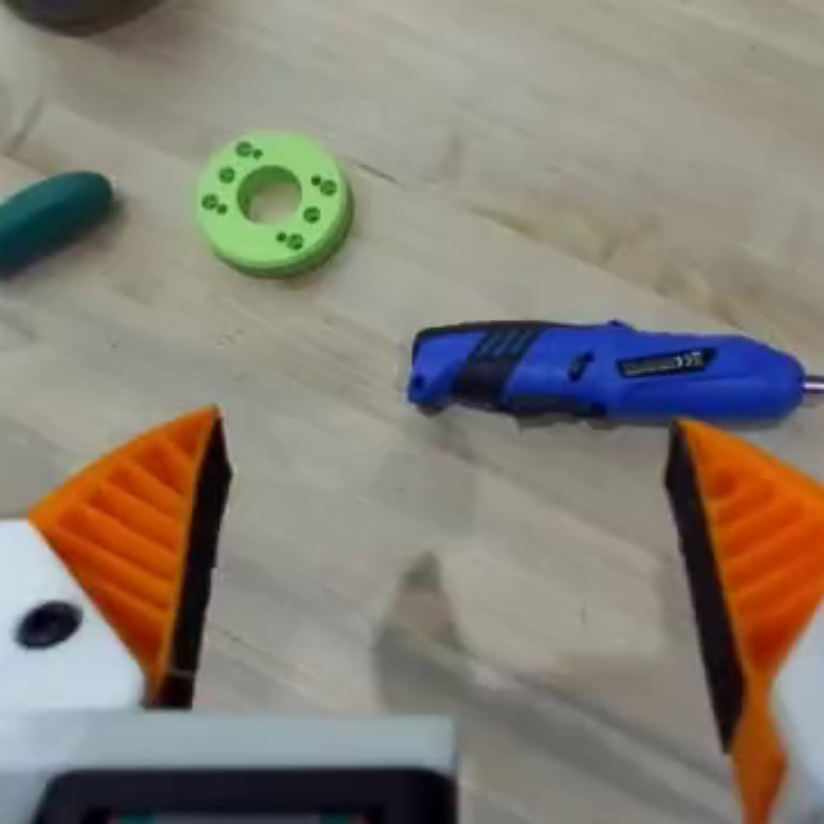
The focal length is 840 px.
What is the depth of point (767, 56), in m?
0.515
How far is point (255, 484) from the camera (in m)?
0.460
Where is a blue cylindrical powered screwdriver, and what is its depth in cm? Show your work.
Location: (518, 367)
Endpoints: (410, 370), (804, 370)
Size in pixels = 804 − 410 = 394 px
Real size ≈ 19.9 cm
Depth = focal length × real size ÷ size in pixels = 840 × 19.9 ÷ 394 = 42.4 cm
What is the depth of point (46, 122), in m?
0.526
